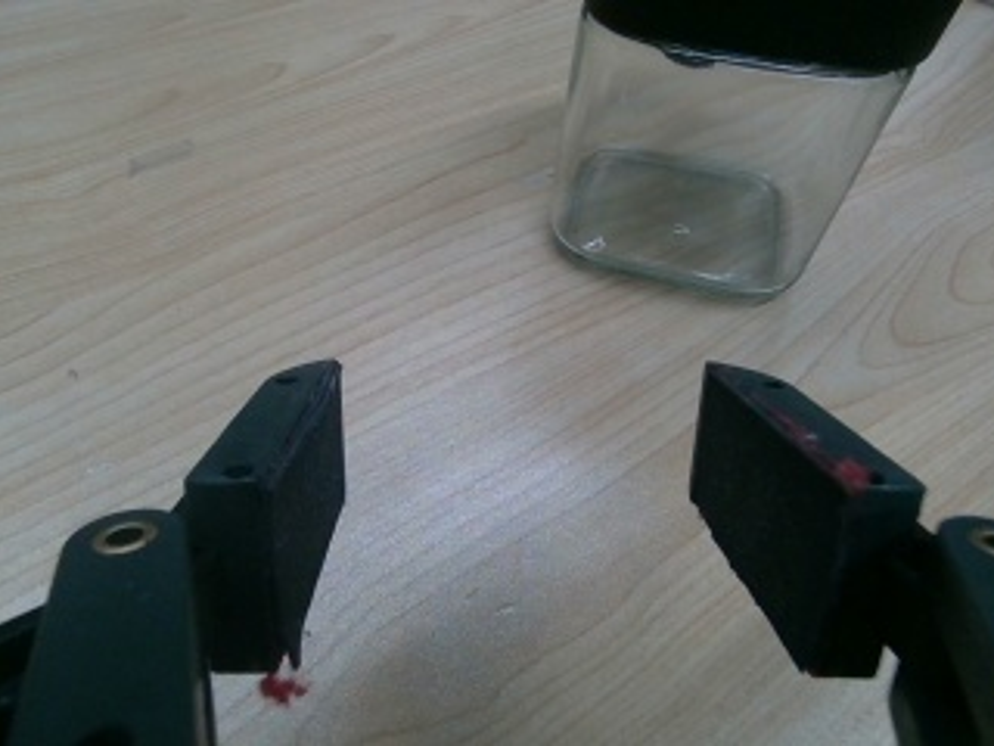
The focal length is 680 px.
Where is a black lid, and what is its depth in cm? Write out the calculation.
Location: (871, 38)
Edge pixels: (635, 37), (936, 37)
Apparent size = 936 - 635 = 301 px
Real size ≈ 5.9 cm
Distance from the camera = focal length · real size / apparent size = 680 · 5.9 / 301 = 13.3 cm
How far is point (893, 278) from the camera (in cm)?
19.4
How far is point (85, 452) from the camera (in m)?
0.148
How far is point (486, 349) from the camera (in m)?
0.172
